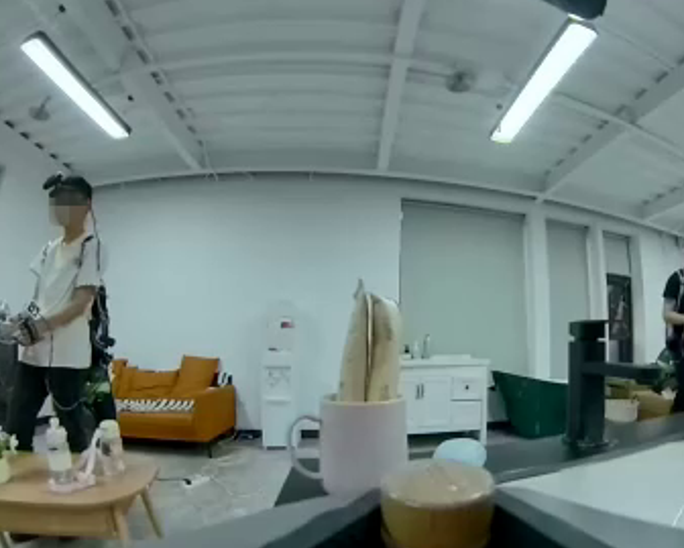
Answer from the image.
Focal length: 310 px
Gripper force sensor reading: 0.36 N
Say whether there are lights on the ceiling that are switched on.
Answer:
Yes, there are lit lights on the ceiling.
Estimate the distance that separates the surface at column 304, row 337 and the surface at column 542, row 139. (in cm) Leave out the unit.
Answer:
294
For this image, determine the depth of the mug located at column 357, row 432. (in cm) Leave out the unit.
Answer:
22
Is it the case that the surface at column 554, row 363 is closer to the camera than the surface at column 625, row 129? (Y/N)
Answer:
N.
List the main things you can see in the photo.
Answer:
I can see a mug with two pale, elongated objects in it, a sofa, a water dispenser, a wooden table with bottles, a white cabinet, a black tap, a green tub and two people.
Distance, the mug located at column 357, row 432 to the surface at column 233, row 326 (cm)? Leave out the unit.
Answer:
298
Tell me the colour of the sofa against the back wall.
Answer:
The sofa is orange.
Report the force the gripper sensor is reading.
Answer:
The gripper force sensor reads 0.36 N.
